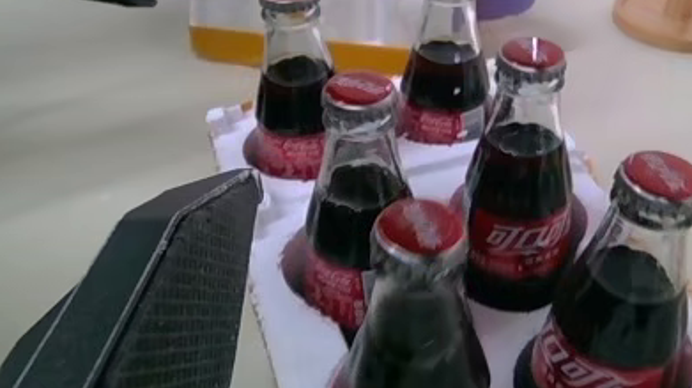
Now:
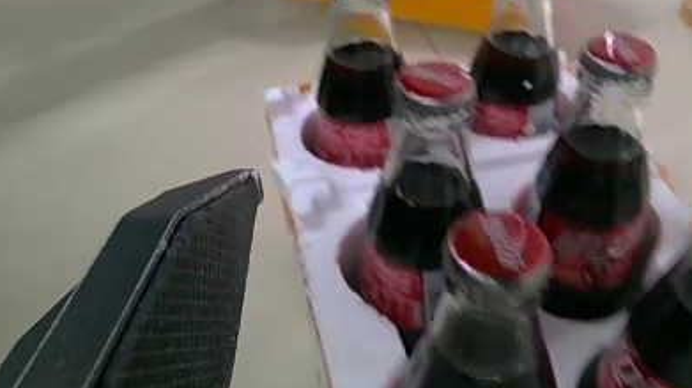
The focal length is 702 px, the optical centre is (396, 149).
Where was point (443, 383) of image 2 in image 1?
[377, 362]
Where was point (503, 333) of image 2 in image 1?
[429, 311]
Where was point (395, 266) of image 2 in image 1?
[335, 268]
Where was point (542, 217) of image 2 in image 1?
[473, 213]
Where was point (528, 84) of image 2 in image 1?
[458, 90]
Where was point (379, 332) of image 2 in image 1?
[322, 331]
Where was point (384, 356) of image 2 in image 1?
[328, 354]
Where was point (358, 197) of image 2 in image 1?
[300, 206]
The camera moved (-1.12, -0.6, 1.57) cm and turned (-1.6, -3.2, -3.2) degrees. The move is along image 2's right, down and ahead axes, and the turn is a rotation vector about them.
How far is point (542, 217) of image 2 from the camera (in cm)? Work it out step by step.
Same point in image 1: (473, 213)
Lens distortion: small
Without the rotation = (473, 213) rotated by (1.6, 3.2, 3.2) degrees = (510, 199)
Parallax in x = 510 - 542 = -32 px
Pixels from centre = 510 - 396 = 114 px
Depth = (focal length * move right - pixels from centre * move ahead) / parallax = (702 * (-1.12) - 114 * 1.57) / (-32) = (-786.24 - 178.98) / (-32) = -965.22 / (-32) = 30.2 cm
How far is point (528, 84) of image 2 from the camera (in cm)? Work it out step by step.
Same point in image 1: (458, 90)
Lens distortion: small
Without the rotation = (458, 90) rotated by (1.6, 3.2, 3.2) degrees = (502, 74)
Parallax in x = 502 - 528 = -26 px
Pixels from centre = 502 - 396 = 106 px
Depth = (focal length * move right - pixels from centre * move ahead) / parallax = (702 * (-1.12) - 106 * 1.57) / (-26) = (-786.24 - 166.42) / (-26) = -952.66 / (-26) = 36.6 cm
